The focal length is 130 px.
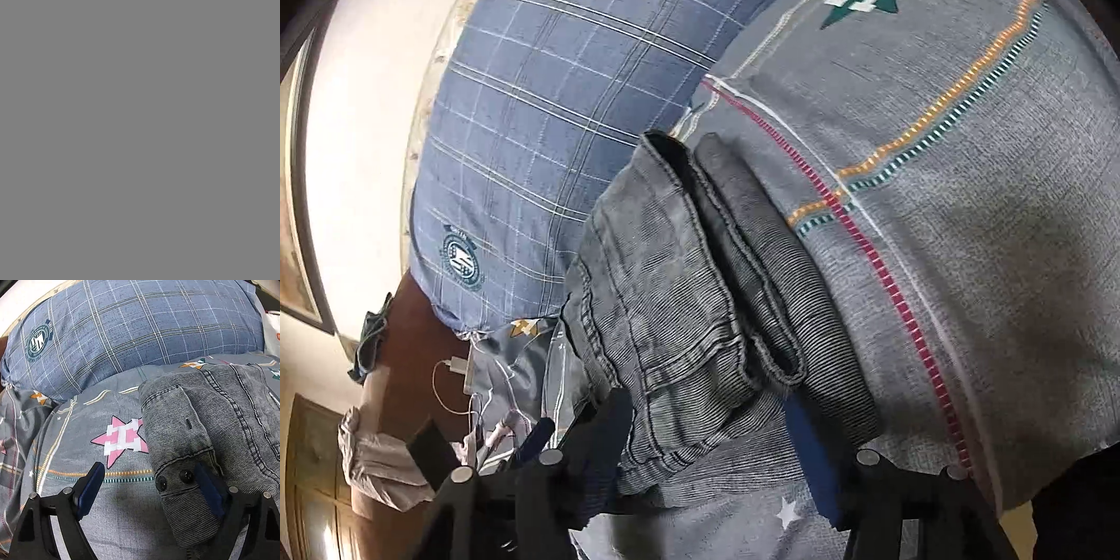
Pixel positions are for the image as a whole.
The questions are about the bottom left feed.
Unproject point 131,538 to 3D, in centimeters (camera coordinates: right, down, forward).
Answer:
(-1.2, 12.6, 9.9)

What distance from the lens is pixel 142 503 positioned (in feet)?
0.41

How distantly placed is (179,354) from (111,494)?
0.44 m

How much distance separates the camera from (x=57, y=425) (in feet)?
0.99

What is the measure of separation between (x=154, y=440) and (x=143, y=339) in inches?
14.03

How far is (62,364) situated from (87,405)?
209mm

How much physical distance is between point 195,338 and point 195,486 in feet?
1.48

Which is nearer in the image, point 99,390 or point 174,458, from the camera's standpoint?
point 174,458

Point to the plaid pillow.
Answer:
[127, 327]

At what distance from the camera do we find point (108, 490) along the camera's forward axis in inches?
5.77

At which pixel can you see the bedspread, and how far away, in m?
[119, 509], 0.126 m

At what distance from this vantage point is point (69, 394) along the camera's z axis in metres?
0.42

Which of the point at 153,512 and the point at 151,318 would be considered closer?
the point at 153,512

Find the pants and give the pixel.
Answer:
[217, 435]

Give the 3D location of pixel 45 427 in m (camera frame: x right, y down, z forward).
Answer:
(-0.265, 0.018, 0.301)

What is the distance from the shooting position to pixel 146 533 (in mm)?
101

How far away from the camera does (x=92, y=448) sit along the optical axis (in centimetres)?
20.3

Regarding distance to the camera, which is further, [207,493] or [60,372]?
[60,372]

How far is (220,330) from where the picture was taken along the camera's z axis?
1.100 ft

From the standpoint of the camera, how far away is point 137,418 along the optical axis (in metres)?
0.22
